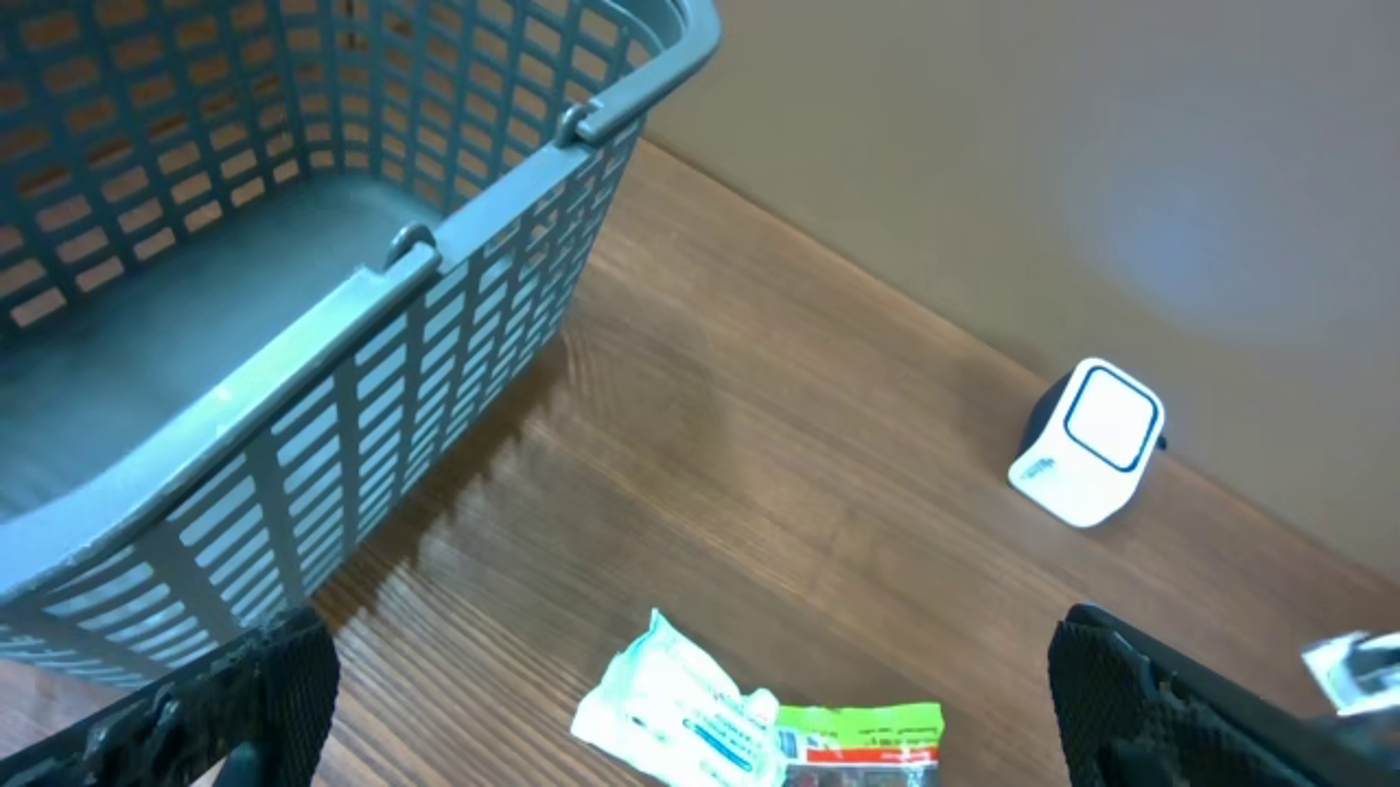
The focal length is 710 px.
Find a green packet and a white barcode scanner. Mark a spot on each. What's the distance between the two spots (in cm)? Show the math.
Green packet: at (854, 746), depth ~ 42.6 cm
White barcode scanner: at (1090, 440), depth ~ 59.9 cm
Gap across the image ~ 29.5 cm
Depth gap = 59.9 - 42.6 = 17.3 cm
Straight-line distance = sqrt(gap across the image**2 + depth gap**2) = sqrt(29.5**2 + 17.3**2) = 34.2 cm
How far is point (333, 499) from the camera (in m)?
0.305
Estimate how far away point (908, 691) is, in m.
0.490
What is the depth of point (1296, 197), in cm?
54.0
